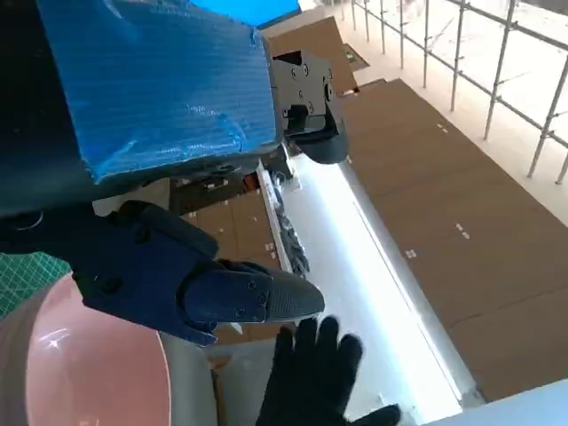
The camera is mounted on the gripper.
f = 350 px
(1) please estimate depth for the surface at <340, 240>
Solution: 253 centimeters.
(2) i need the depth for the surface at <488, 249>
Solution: 183 centimeters.
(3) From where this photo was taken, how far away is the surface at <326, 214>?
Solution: 275 centimeters.
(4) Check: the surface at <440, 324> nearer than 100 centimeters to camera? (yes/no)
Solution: No.
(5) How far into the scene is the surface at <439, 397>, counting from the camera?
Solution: 170 centimeters.
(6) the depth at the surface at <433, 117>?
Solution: 263 centimeters.
